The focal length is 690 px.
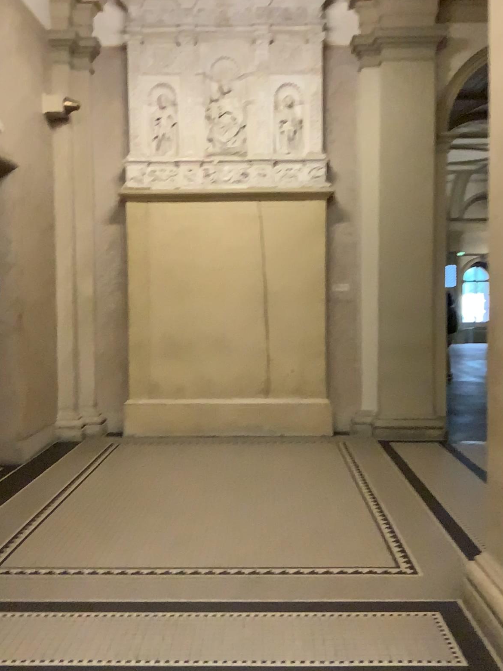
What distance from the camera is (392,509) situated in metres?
4.68

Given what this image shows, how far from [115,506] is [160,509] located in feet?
1.07

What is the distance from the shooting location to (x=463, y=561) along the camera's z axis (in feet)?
11.8

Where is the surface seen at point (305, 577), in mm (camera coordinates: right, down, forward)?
(284, 1272, 3638)

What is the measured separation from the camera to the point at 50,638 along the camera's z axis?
306 cm

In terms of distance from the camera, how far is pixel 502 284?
287 centimetres

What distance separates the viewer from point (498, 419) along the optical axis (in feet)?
9.62

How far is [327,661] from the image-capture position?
9.33 ft

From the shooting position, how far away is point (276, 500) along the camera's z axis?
4.99m

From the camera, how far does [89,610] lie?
3.32 metres

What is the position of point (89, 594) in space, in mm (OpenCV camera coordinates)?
(-815, 1300, 3493)

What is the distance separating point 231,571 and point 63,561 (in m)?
0.96

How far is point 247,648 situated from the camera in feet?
9.70

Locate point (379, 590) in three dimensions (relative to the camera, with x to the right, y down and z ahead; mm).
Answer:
(640, 1273, 3456)
